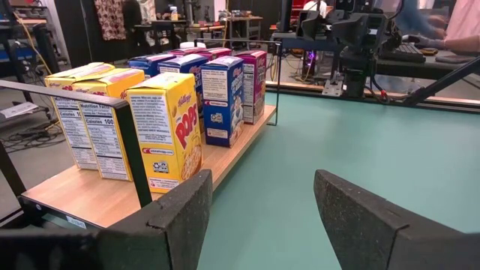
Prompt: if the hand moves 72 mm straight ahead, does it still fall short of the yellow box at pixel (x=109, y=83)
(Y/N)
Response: Y

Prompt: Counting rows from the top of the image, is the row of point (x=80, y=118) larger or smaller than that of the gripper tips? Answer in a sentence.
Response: The row number is smaller for point (x=80, y=118).

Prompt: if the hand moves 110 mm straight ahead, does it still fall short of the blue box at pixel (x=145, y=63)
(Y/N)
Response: Y

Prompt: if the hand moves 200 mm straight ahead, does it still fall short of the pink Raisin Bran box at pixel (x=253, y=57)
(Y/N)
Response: Y

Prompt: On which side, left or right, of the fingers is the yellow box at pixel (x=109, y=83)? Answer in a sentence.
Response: With respect to the fingers, the yellow box at pixel (x=109, y=83) is located on the left.

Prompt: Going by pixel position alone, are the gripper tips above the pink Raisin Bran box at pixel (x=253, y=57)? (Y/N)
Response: N.

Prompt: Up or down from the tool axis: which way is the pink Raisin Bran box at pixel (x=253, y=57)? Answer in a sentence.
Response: To aim directly at the pink Raisin Bran box at pixel (x=253, y=57), the end effector must shift, in its own frame, up.

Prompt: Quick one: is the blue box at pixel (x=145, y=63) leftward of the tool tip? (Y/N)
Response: Y

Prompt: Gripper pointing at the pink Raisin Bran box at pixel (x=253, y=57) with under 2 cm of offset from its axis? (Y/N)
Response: N

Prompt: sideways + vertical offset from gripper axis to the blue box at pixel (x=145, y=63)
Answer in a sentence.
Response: The alignment correction needed for the blue box at pixel (x=145, y=63) in the gripper frame is 156 mm left and 36 mm up.

